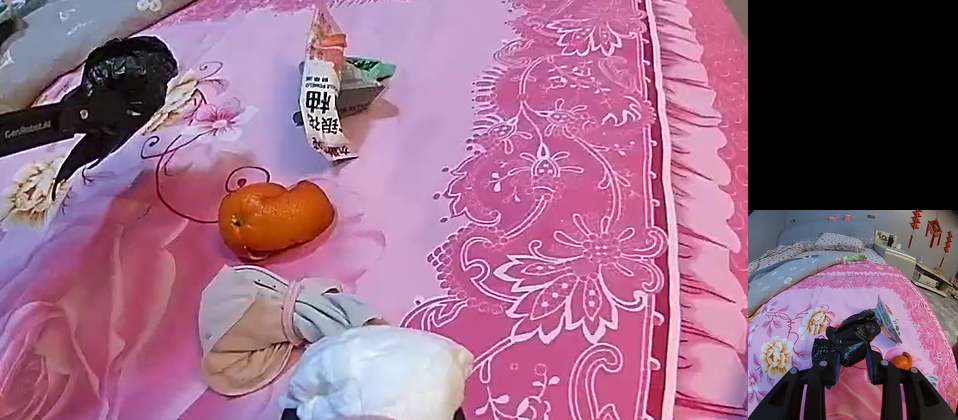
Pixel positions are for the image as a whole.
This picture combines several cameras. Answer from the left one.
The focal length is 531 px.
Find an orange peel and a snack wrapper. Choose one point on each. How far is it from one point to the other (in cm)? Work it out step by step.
Orange peel: pixel (276, 217), depth ~ 28.2 cm
Snack wrapper: pixel (328, 93), depth ~ 32.2 cm
Gap in the image plane ~ 9.0 cm
Depth gap = 32.2 - 28.2 = 4.0 cm
Distance = sqrt(gap in the image plane**2 + depth gap**2) = sqrt(9.0**2 + 4.0**2) = 9.8 cm
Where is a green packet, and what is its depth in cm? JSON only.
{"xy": [366, 71], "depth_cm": 36.5}
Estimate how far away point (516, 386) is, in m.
0.211
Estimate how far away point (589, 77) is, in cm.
32.6
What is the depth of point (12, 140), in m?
0.190
